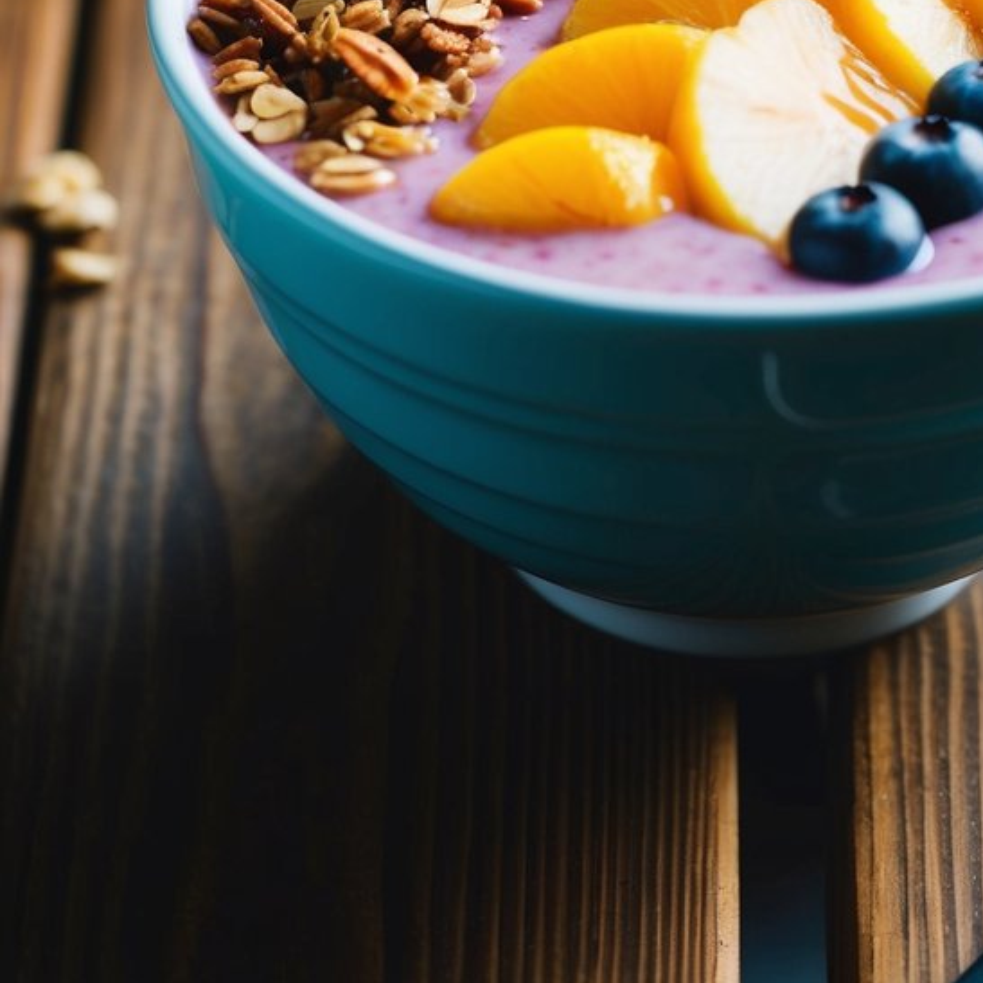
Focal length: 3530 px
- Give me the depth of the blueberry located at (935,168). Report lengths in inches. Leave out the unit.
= 16.9
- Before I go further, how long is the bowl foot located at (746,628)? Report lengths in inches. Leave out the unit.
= 2.3
